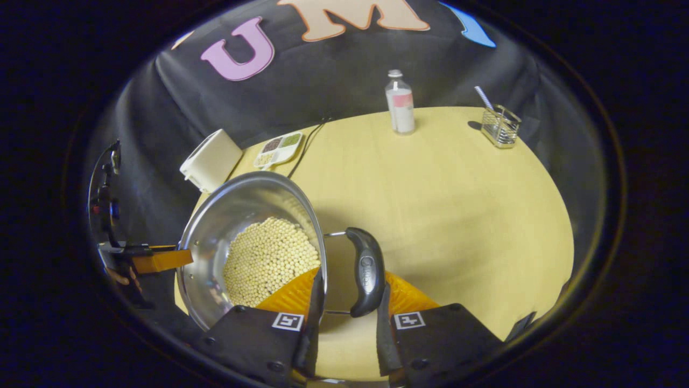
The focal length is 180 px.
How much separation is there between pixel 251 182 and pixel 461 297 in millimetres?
322

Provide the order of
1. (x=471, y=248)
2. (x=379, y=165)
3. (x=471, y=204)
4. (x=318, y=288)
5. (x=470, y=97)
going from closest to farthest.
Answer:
(x=318, y=288)
(x=471, y=248)
(x=471, y=204)
(x=379, y=165)
(x=470, y=97)

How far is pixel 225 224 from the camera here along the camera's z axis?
0.713ft

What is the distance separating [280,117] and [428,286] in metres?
0.66

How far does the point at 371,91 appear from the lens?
1.440ft

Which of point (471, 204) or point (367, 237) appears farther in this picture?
point (471, 204)

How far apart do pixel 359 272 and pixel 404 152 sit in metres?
0.32

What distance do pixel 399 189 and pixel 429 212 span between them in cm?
6.9

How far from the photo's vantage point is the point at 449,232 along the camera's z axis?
0.721 feet

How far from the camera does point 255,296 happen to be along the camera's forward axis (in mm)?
160

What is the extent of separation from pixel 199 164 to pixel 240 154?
184 millimetres

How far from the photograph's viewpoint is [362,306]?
0.09 meters

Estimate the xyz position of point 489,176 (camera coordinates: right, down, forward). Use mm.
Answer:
(284, -49, 253)

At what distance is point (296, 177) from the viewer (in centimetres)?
37.9

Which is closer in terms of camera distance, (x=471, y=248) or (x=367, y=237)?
(x=367, y=237)

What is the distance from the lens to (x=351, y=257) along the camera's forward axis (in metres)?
0.23

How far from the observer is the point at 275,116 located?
0.52 m

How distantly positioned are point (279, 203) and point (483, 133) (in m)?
0.51

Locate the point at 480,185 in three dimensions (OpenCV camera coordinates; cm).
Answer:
(24.9, -2.8, 25.0)

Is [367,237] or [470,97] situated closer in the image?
[367,237]

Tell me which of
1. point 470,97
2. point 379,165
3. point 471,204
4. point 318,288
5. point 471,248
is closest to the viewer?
point 318,288

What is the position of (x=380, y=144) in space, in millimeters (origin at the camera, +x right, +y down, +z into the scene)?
(82, -142, 382)

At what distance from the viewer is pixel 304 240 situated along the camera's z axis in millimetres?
192
